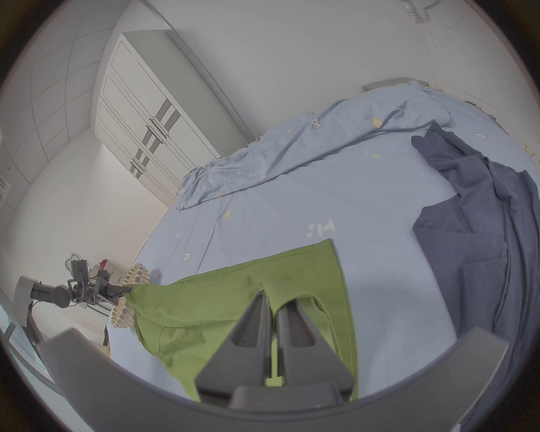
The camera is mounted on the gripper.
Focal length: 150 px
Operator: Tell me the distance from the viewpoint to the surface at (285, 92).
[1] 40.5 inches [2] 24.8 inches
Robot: 1
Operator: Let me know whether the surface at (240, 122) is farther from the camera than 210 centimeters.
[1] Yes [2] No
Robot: 2
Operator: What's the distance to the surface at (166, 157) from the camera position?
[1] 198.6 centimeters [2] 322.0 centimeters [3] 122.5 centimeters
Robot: 3
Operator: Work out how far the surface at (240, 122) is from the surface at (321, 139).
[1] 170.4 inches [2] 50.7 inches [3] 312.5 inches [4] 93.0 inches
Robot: 2
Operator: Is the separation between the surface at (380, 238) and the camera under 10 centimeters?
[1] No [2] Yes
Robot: 1
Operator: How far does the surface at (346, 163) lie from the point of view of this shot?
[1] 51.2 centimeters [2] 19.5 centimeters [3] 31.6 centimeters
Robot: 3
